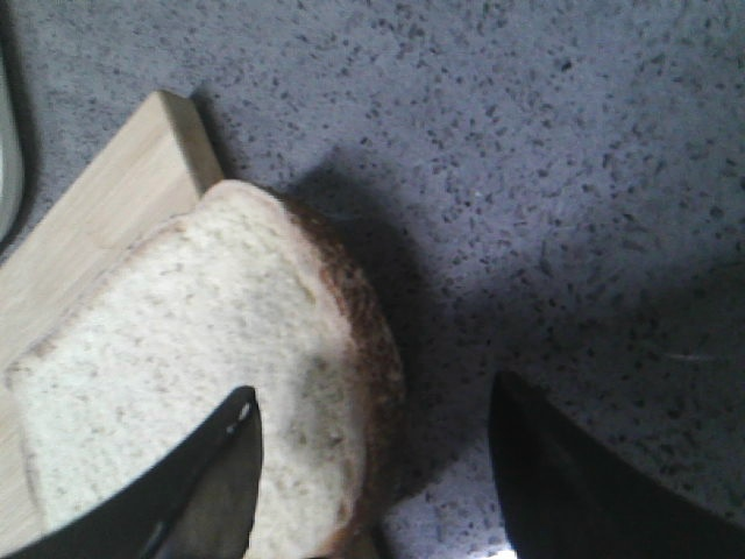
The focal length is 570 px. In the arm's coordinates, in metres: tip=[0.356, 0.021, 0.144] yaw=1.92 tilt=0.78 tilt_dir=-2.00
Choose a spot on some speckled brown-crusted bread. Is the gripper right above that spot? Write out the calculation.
Speckled brown-crusted bread: at (241, 294)
Where the gripper would land: (466, 408)
Offset right in the picture ≈ -0.045 m
Offset up in the picture ≈ 0.030 m
Picture right, in the arm's axes = (cos(yaw), sin(yaw)) = (cos(1.92), sin(1.92)) = (-0.342, 0.940)
Picture up, in the arm's axes = (-sin(yaw), cos(yaw)) = (-0.940, -0.342)
Move = offset right × picture right + offset up × picture up = -0.045 × (-0.342, 0.940) + 0.030 × (-0.940, -0.342) = (-0.013, -0.053) m
Goal = tip + move = (0.356, 0.021) + (-0.013, -0.053) = (0.343, -0.032) m
Length of the move = √((-0.013)² + (-0.053)²) = 0.055 m
Lined up (within 0.02 m)? 0.055 ≥ 0.02, so no
